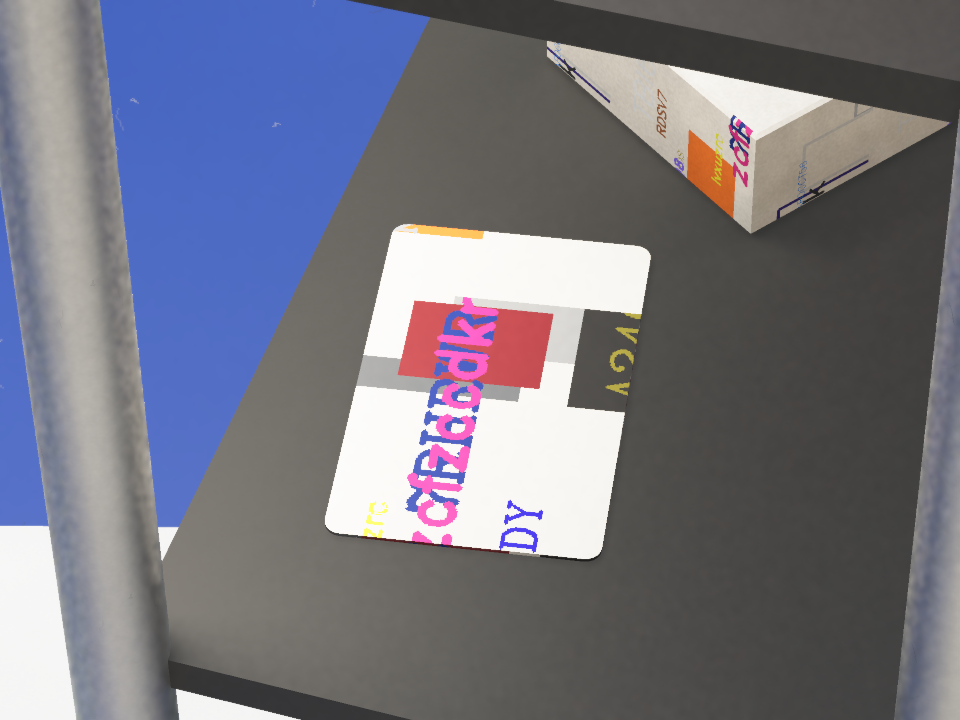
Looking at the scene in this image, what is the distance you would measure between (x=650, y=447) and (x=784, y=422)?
1.08 inches

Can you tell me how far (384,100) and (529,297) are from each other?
33.6 centimetres

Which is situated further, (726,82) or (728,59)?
(726,82)

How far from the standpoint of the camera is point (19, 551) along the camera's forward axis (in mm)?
983

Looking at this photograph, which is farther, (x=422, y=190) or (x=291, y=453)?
(x=422, y=190)

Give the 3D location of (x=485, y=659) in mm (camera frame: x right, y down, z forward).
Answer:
(1, 56, 712)

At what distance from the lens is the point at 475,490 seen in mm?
740

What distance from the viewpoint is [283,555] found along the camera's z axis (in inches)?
28.73

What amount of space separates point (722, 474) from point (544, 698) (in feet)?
0.216

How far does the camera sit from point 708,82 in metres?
0.780

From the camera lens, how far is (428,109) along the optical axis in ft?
2.679

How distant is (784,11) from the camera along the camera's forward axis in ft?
1.844

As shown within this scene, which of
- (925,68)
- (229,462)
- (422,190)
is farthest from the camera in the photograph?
(422,190)

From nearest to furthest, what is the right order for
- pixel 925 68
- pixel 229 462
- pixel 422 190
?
pixel 925 68
pixel 229 462
pixel 422 190

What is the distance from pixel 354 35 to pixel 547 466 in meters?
0.401

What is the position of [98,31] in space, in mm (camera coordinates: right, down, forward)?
(-60, -52, 600)

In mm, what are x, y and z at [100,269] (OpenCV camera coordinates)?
(-63, -15, 631)

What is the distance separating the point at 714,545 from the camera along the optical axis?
2.396ft

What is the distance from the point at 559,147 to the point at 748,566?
0.122 meters

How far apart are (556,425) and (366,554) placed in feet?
0.161

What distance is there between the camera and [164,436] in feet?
3.326

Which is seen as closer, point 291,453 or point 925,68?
point 925,68

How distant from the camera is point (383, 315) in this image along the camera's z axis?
2.535 feet
